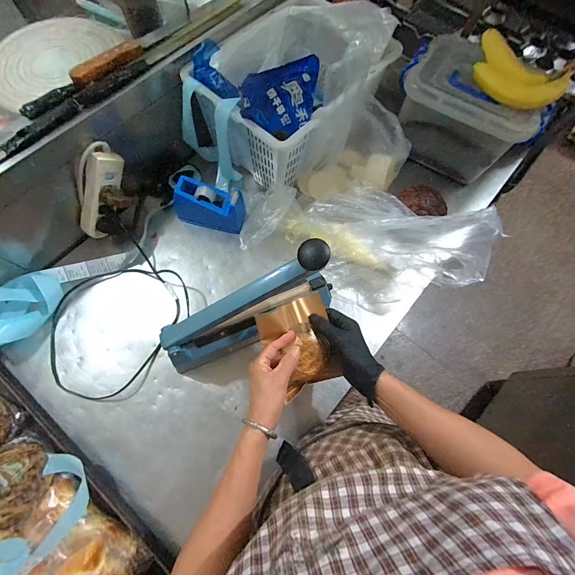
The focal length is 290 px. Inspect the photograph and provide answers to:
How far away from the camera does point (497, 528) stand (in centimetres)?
20.1

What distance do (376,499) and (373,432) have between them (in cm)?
12.7

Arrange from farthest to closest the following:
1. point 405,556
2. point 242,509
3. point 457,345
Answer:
point 457,345, point 242,509, point 405,556

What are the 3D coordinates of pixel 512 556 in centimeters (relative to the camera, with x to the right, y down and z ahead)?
(13.7, 16.4, 18.2)

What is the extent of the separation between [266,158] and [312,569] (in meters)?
0.58

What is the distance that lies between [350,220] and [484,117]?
307 mm

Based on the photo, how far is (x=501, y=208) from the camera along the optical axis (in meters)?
1.77

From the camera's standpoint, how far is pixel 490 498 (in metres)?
0.23

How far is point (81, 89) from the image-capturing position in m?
0.47

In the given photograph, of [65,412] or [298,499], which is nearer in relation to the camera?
[298,499]

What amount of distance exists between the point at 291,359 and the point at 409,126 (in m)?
0.60

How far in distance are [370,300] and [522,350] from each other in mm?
1273

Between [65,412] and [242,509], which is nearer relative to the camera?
[242,509]

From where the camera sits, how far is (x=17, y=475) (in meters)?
0.40

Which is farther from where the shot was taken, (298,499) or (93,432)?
(93,432)

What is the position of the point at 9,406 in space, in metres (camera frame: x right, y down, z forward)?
(-0.456, 0.196, 0.469)

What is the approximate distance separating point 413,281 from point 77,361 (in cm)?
66.5

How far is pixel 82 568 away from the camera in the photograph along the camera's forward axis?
348 millimetres

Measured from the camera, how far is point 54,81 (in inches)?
23.31

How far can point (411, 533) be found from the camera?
22.2cm

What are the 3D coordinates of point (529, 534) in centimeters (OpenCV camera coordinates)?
(16.1, 16.5, 20.0)

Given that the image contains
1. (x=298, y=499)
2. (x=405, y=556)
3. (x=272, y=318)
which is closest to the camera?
(x=405, y=556)

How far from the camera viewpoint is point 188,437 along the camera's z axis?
0.49 meters
